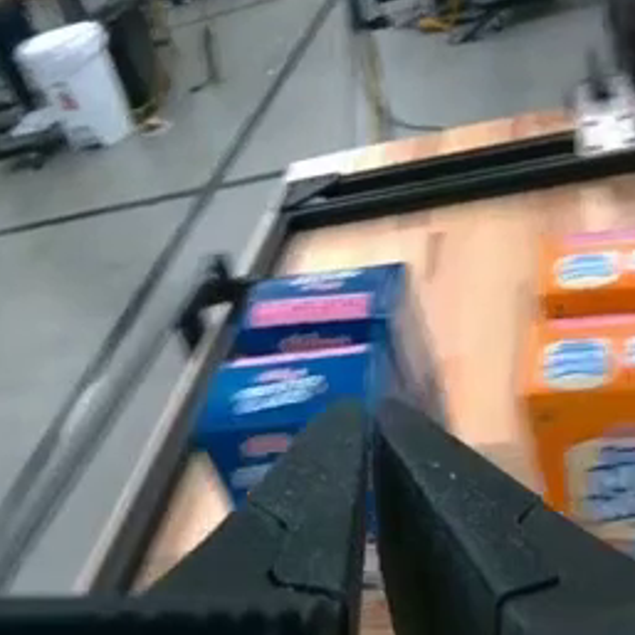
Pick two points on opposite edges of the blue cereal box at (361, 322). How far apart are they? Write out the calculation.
Actual size ≈ 8.1 cm
Endpoints: (253, 289), (425, 342)
Size in the image = √((425 − 253)² + (342 − 289)²) = 180 px
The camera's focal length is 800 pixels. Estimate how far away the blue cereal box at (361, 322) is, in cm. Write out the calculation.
Depth = focal length × actual size ÷ size in the image = 800 × 8.1 ÷ 180 = 36.0 cm
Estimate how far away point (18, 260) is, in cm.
330.5
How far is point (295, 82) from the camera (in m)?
4.160
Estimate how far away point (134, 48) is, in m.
4.475
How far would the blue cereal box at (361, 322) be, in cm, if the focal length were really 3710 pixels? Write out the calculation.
Depth = focal length × actual size ÷ size in the image = 3710 × 8.1 ÷ 180 = 166.9 cm
